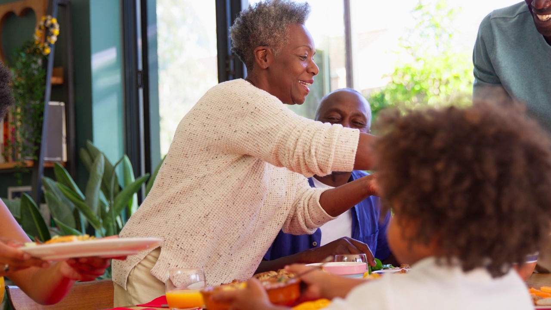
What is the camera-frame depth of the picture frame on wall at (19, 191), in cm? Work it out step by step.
Edges: (7, 192), (31, 190)
Actual span across the line of sight ≈ 18.4 cm
Span in pixels = √((31 − 7)² + (192 − 190)²) = 24 px
Focal length ≈ 600 px
Distance from the camera = focal length × actual span / span in pixels = 600 × 18.4 / 24 = 460.0 cm
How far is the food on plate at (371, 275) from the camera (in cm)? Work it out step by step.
Edges: (363, 276), (380, 276)
Actual span across the line of sight ≈ 3.9 cm
Span in pixels = 380 − 363 = 17 px
Distance from the camera = focal length × actual span / span in pixels = 600 × 3.9 / 17 = 137.6 cm
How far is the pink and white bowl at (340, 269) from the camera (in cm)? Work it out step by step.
Edges: (306, 265), (366, 265)
Actual span across the line of sight ≈ 13.4 cm
Span in pixels = 366 − 306 = 60 px
Distance from the camera = focal length × actual span / span in pixels = 600 × 13.4 / 60 = 134.0 cm
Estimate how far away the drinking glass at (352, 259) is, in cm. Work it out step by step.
Edges: (334, 257), (367, 258)
Actual span across the line of sight ≈ 8.0 cm
Span in pixels = √((367 − 334)² + (258 − 257)²) = 33 px
Distance from the camera = focal length × actual span / span in pixels = 600 × 8.0 / 33 = 145.5 cm
